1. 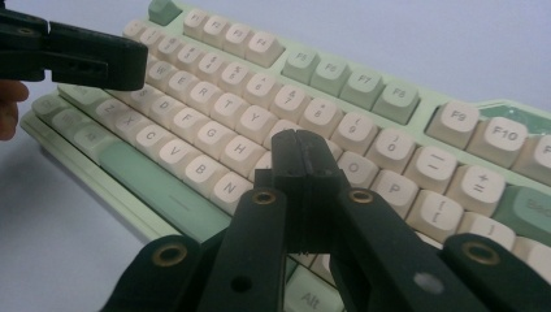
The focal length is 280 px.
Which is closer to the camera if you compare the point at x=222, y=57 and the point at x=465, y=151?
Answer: The point at x=465, y=151.
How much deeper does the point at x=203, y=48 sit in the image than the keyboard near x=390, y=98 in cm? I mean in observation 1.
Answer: Roughly 4.1 cm.
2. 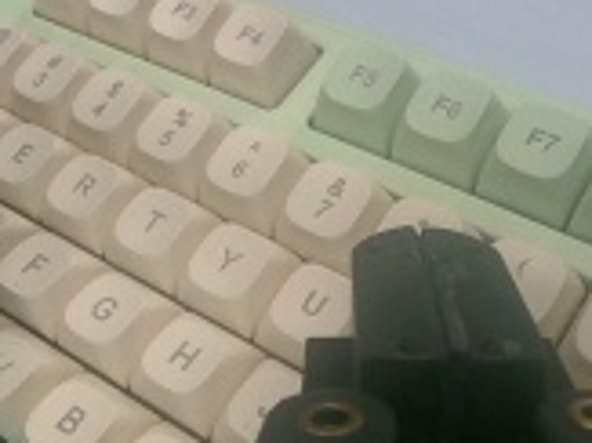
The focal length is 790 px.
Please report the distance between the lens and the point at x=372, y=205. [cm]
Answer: Roughly 14.3 cm.
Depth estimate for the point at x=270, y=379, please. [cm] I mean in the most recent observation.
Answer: Roughly 12.9 cm.
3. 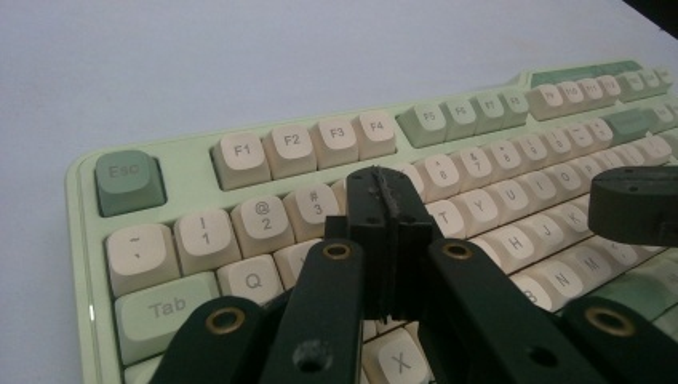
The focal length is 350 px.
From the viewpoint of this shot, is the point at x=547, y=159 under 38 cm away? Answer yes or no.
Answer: Yes.
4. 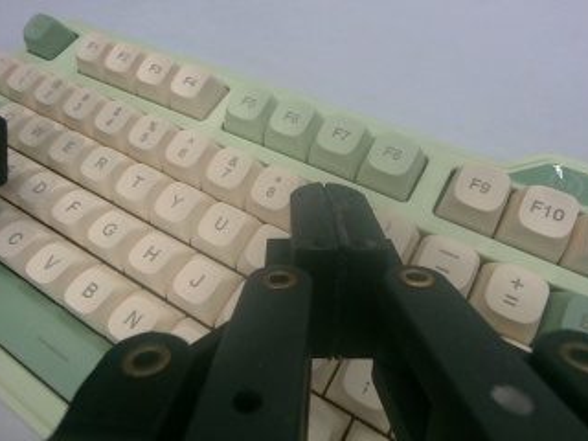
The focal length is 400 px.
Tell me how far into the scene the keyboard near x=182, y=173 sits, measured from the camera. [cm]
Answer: Roughly 14.2 cm.
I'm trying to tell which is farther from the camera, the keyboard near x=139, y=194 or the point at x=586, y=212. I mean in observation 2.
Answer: The keyboard near x=139, y=194.
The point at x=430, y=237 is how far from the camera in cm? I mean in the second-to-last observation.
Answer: Roughly 7.7 cm.
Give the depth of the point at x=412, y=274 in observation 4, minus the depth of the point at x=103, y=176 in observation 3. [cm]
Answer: -3.4 cm.
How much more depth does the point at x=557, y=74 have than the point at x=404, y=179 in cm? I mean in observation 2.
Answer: Roughly 5.4 cm.
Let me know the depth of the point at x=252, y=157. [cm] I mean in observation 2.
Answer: Roughly 15.4 cm.
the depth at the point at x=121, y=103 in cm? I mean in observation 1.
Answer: Roughly 16.8 cm.
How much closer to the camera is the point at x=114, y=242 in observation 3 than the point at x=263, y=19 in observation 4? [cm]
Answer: 14.5 cm.
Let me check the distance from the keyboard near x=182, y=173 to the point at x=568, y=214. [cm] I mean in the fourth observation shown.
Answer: Roughly 12.1 cm.
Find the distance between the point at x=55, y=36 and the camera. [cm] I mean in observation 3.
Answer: Roughly 19.0 cm.
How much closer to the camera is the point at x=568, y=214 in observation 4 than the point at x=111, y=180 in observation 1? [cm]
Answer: 3.7 cm.
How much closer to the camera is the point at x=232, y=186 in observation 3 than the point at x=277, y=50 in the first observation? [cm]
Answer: 4.7 cm.
